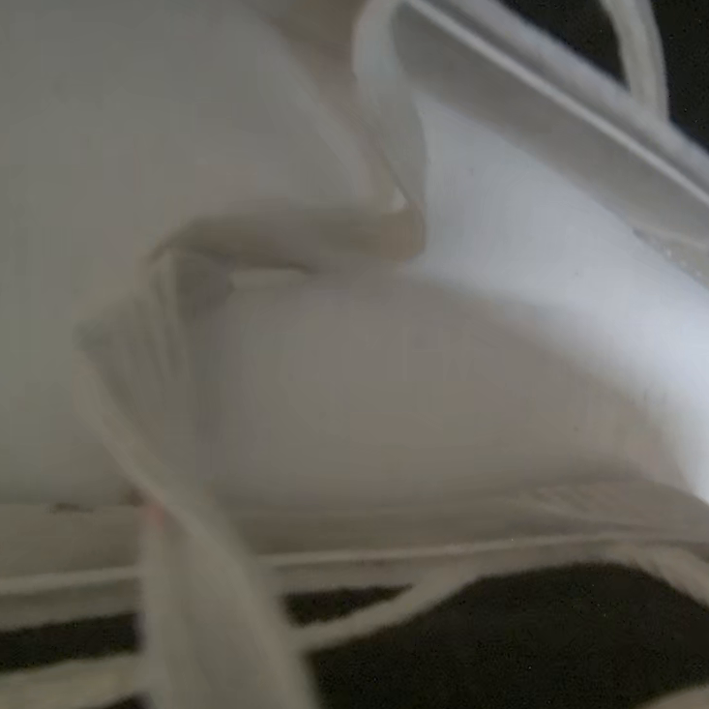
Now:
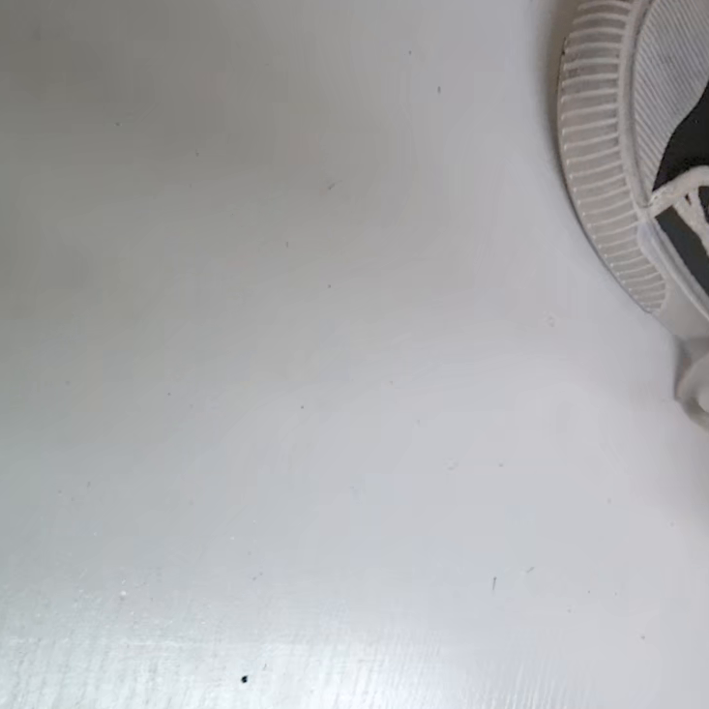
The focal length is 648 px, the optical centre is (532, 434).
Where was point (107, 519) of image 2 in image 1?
out of view
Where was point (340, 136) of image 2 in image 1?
out of view
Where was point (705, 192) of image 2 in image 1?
out of view
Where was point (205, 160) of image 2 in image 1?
out of view
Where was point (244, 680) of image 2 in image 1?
out of view
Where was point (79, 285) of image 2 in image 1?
out of view
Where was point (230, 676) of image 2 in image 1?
out of view
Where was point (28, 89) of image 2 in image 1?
out of view
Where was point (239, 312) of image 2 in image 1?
out of view
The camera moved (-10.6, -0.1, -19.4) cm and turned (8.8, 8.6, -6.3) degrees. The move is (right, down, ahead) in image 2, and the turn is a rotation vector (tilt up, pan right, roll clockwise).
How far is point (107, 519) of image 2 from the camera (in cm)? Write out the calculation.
Same point in image 1: out of view, so can't triangulate
Depth by eye ≈ 17.8 cm
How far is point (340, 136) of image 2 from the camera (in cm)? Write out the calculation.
Same point in image 1: out of view, so can't triangulate
Depth by eye ≈ 20.2 cm
